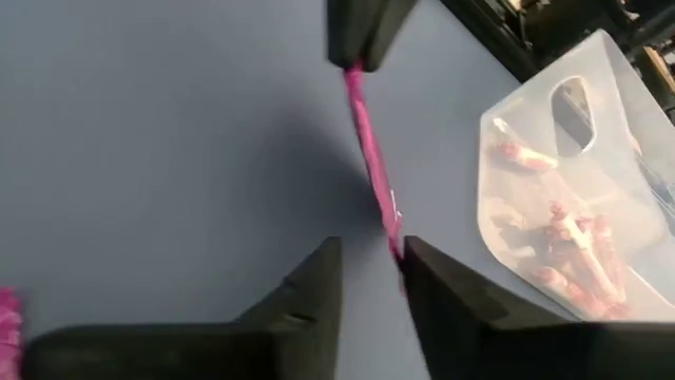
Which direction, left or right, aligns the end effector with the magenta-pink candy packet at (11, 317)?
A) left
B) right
A

